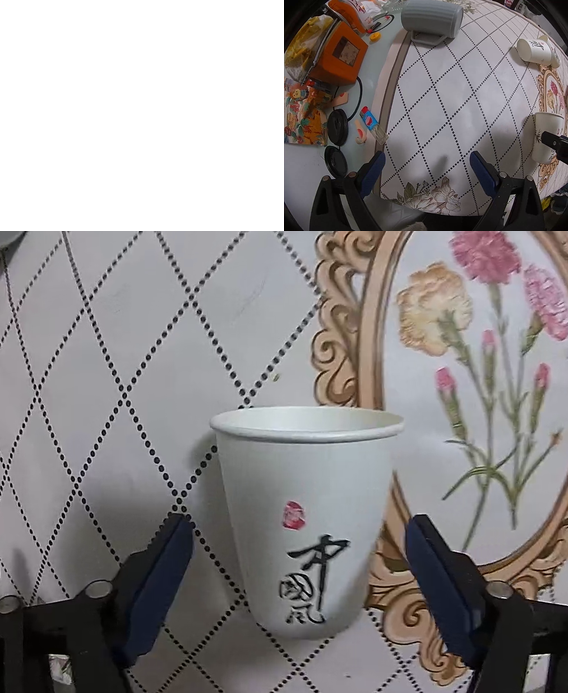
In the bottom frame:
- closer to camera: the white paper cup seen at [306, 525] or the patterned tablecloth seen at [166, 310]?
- The white paper cup.
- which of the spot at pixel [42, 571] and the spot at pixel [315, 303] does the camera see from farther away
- The spot at pixel [42, 571].
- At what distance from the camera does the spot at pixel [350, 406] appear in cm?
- Around 16.5 cm.
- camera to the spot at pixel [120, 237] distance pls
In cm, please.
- Around 15.6 cm.
